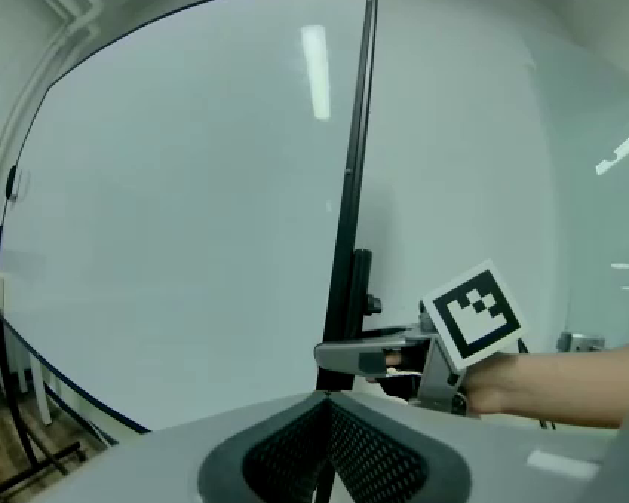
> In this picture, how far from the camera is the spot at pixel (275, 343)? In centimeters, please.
Somewhere near 23.6 cm.
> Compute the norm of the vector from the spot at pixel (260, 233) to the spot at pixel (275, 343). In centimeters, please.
Just about 12.6 cm.
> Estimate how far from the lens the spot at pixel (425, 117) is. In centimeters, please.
Around 67.9 cm.
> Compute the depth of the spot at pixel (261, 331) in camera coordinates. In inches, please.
The spot at pixel (261, 331) sits about 9.5 in away.
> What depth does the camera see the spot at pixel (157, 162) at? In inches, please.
Depth: 11.6 in.
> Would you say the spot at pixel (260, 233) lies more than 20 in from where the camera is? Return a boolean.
false
